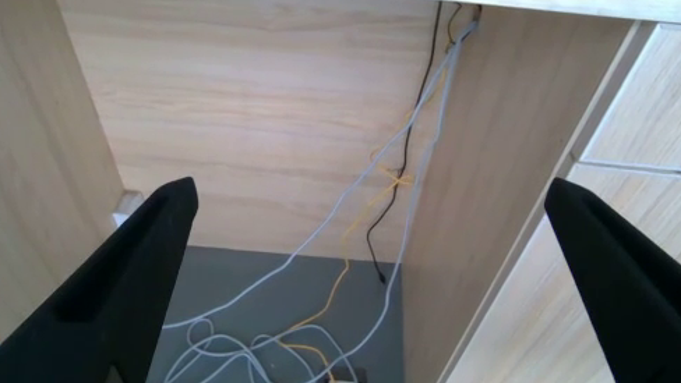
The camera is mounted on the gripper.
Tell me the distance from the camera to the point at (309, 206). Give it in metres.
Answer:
1.179
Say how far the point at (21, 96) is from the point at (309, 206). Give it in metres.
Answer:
0.630
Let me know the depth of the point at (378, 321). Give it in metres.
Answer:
1.174
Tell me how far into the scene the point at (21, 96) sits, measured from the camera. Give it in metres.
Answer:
0.804
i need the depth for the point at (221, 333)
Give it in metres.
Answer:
1.136
